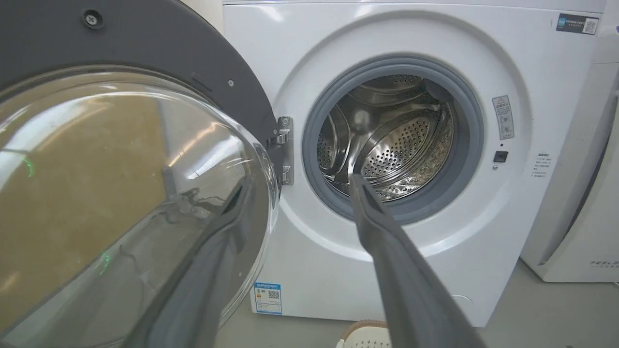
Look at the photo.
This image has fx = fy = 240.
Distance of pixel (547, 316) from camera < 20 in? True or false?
false
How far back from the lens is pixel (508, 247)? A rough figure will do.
approx. 48 cm
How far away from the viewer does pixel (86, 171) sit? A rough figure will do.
approx. 19 cm
